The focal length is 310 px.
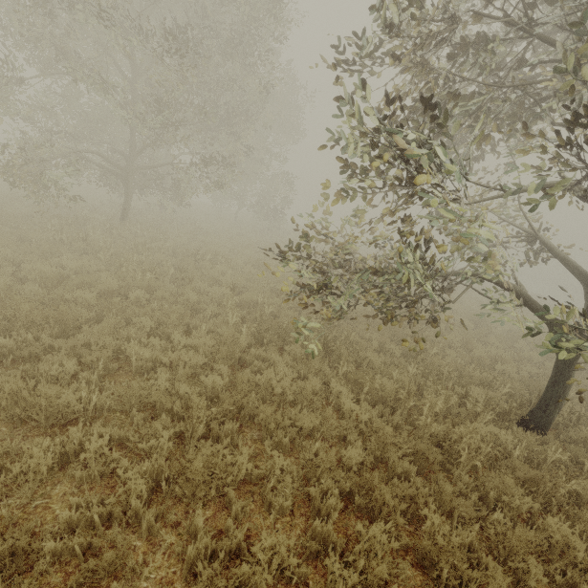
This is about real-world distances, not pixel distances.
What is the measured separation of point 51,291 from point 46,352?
277 centimetres

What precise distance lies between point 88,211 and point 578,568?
1937 centimetres

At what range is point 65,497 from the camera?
11.4 feet

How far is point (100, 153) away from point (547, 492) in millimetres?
17790

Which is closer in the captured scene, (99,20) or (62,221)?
(99,20)

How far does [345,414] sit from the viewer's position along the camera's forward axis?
18.8 ft

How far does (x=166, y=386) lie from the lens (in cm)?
503

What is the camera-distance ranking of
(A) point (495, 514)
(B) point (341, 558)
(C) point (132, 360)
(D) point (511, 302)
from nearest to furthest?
(B) point (341, 558) → (A) point (495, 514) → (C) point (132, 360) → (D) point (511, 302)

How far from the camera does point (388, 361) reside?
8.48 m

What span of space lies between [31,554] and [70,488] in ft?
2.33

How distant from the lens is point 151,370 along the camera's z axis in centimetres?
574

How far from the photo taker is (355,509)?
13.8 feet

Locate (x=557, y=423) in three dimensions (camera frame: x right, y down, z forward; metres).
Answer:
(6.62, 3.24, 7.77)

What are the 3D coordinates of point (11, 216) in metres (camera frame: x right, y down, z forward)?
(-10.31, -2.83, 11.05)

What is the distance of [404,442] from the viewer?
18.0ft

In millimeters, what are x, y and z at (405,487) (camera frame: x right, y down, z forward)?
(1565, 2709, 4308)

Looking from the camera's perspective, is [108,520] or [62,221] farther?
[62,221]

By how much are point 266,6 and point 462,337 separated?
14554mm

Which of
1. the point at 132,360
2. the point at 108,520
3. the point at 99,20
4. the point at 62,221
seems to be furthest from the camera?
the point at 62,221

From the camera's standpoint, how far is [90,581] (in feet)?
8.91

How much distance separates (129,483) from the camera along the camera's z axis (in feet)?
11.0

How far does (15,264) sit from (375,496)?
33.8ft

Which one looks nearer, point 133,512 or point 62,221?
point 133,512
